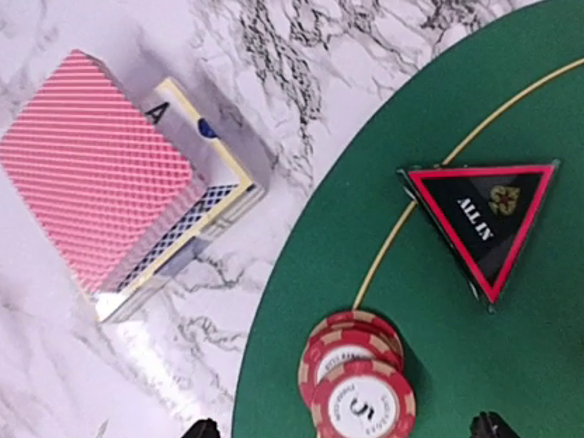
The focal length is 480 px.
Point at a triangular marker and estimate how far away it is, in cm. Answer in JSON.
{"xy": [483, 208], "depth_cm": 18.5}
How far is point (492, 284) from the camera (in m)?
0.180
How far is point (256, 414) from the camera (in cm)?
18.8
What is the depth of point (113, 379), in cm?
19.7
